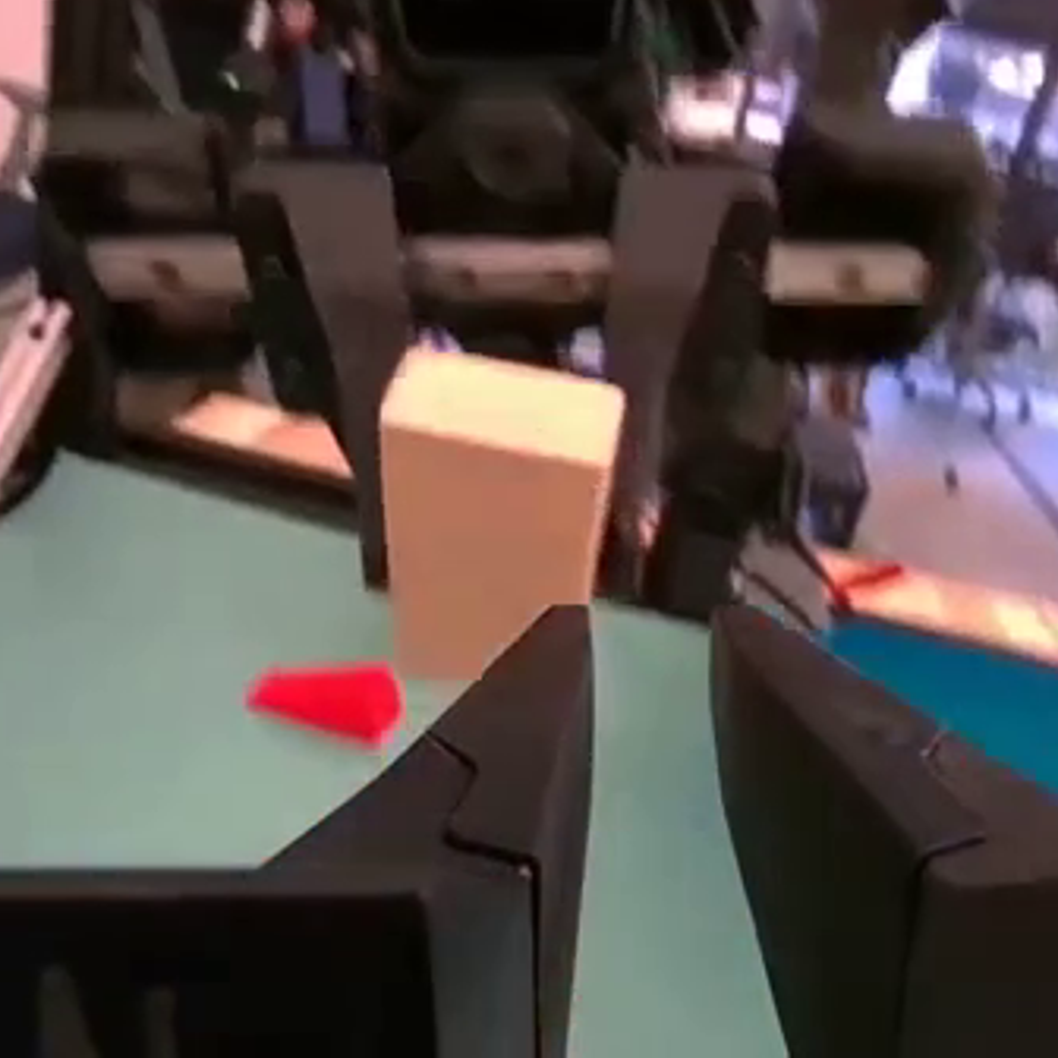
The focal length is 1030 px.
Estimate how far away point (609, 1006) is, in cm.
33.9
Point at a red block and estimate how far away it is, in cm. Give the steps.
Pixel: (341, 697)
Endpoints: (250, 705), (401, 705)
Size in the image = 401 - 250 = 151 px
True size ≈ 6.5 cm
Distance = focal length × true size / size in the image = 1030 × 6.5 / 151 = 44.3 cm
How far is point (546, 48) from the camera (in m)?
0.206
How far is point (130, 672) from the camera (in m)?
0.444
